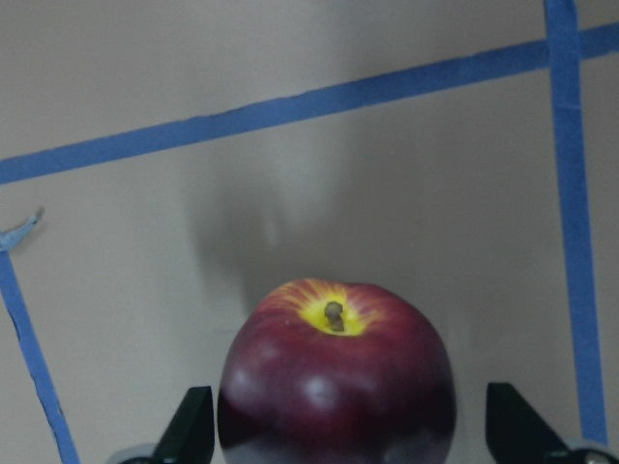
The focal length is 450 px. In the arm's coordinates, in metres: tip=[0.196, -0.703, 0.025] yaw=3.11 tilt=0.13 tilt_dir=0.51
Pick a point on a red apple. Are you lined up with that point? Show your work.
Red apple: at (336, 377)
Going straight down, the gripper lands at: (346, 394)
Offset right in the image: about -0.002 m
Offset up in the image: about 0.023 m
Image right, in the arm's axes = (cos(yaw), sin(yaw)) = (cos(3.11), sin(3.11)) = (-1.000, 0.032)
Image up, in the arm's axes = (-sin(yaw), cos(yaw)) = (-0.032, -1.000)
Move = offset right * image right + offset up * image up = -0.002 * (-1.000, 0.032) + 0.023 * (-0.032, -1.000) = (0.001, -0.023) m
Target = tip + move = (0.196, -0.703) + (0.001, -0.023) = (0.197, -0.726) m
Length of the move = sqrt(0.001^2 + (-0.023)^2) = 0.023 m
Lined up (within 0.02 m)? 0.023 >= 0.02, so no
